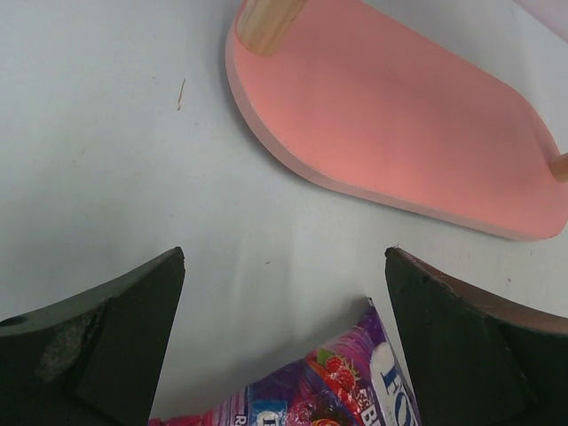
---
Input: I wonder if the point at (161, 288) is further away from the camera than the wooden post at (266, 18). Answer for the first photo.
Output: No
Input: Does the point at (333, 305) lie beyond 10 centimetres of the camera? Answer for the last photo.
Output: Yes
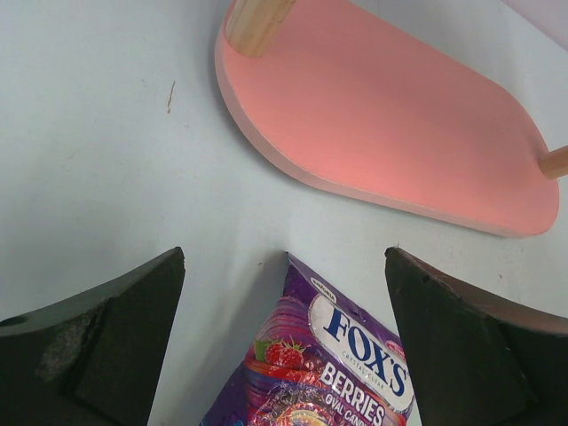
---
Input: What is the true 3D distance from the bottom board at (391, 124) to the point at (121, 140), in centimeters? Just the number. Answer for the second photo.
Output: 20
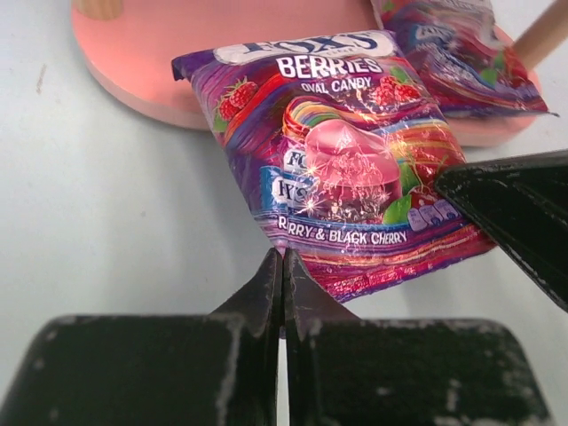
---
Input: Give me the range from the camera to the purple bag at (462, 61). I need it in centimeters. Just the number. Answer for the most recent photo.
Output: 24
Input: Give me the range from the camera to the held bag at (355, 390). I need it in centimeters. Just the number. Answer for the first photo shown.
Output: 18
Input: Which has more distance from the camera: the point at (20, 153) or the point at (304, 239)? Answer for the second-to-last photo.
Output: point at (304, 239)
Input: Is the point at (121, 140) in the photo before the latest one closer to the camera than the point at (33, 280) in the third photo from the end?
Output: No
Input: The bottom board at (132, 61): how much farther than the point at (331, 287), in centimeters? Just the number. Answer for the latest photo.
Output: 7
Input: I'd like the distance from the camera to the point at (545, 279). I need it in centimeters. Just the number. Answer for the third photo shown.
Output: 15
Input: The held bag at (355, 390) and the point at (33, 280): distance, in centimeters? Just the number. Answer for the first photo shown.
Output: 17
